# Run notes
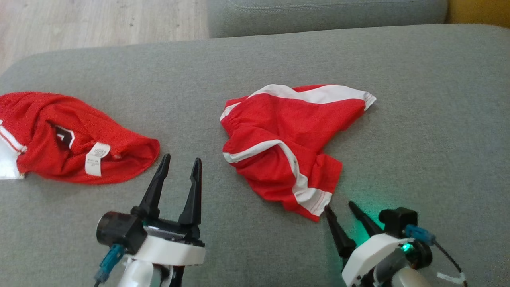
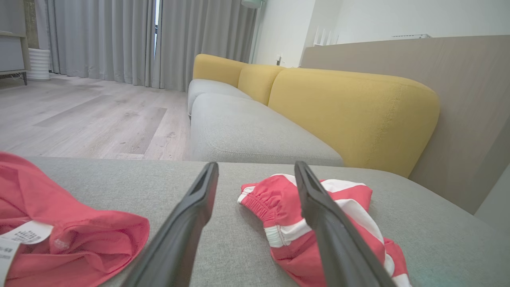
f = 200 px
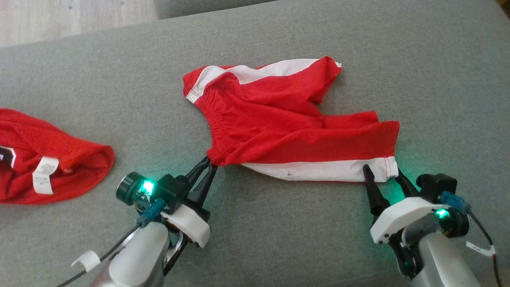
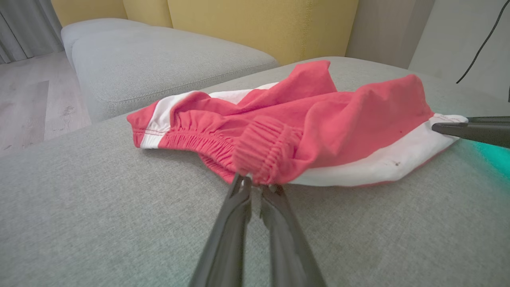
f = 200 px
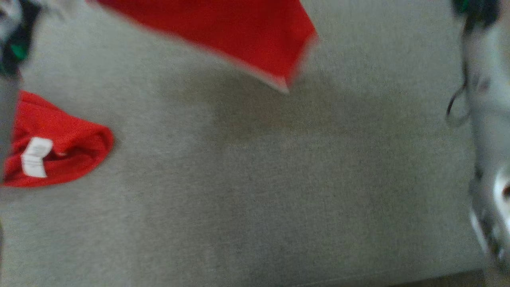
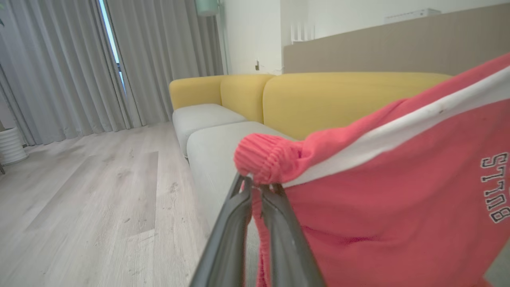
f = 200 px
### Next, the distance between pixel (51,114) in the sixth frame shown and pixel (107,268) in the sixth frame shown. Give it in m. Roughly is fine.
2.9 m

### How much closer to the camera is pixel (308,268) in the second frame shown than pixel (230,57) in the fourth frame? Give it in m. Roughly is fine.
0.4 m

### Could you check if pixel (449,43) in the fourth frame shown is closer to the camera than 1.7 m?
yes

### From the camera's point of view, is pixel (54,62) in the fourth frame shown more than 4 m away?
no

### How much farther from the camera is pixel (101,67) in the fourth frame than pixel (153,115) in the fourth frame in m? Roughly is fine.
0.3 m

